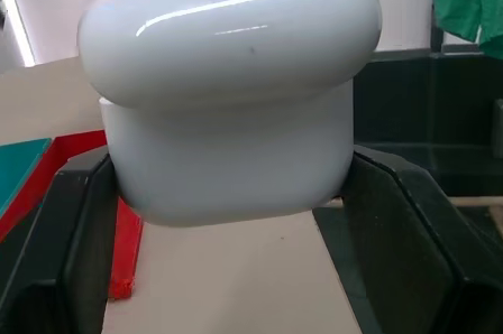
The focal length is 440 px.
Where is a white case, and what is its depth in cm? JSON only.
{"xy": [231, 91], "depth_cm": 7.3}
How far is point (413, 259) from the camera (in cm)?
6.6
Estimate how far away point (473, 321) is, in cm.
6.0
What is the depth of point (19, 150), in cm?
34.0
